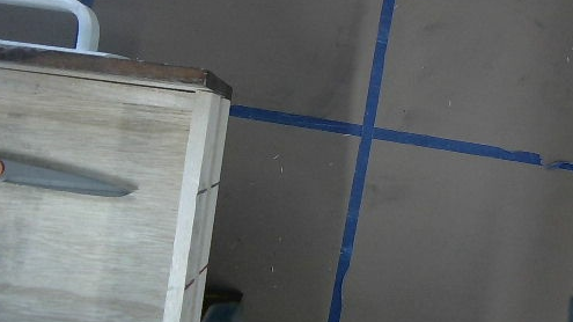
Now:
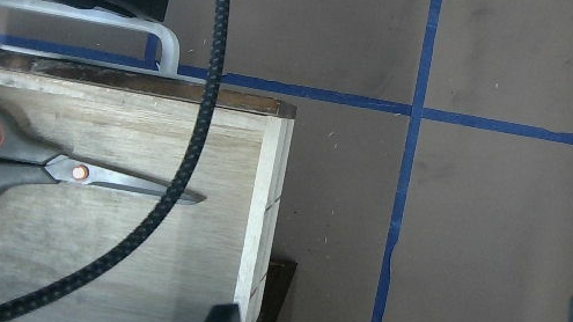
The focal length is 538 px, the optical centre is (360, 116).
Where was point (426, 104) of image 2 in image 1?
[377, 124]
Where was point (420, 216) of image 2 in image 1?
[372, 240]
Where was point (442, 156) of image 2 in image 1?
[395, 178]
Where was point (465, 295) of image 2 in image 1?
[420, 321]
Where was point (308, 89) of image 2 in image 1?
[251, 110]
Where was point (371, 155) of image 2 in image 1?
[319, 179]
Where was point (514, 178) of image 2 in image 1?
[469, 200]
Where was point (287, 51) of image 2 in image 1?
[228, 69]
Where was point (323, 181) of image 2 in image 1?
[269, 207]
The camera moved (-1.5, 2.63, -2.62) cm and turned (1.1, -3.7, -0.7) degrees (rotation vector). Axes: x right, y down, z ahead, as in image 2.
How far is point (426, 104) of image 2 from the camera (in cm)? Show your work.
In image 1: (377, 124)
Lens distortion: small
Corrected for the turn = (377, 124) rotated by (-1.1, 3.7, 0.7) degrees = (412, 135)
Disparity in y = 135 - 104 = 31 px
Pixels from centre = 135 - 116 = 19 px
Depth = (focal length × move down - pixels from centre × move ahead) / disparity = (538 × 2.63 - 19 × (-2.62)) / 31 = (1414.94 - (-49.78)) / 31 = 1464.72 / 31 = 47.2 cm
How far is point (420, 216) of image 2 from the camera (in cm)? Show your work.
In image 1: (372, 240)
Lens distortion: small
Corrected for the turn = (372, 240) rotated by (-1.1, 3.7, 0.7) degrees = (405, 252)
Disparity in y = 252 - 216 = 36 px
Pixels from centre = 252 - 116 = 136 px
Depth = (focal length × move down - pixels from centre × move ahead) / disparity = (538 × 2.63 - 136 × (-2.62)) / 36 = (1414.94 - (-356.32)) / 36 = 1771.26 / 36 = 49.2 cm
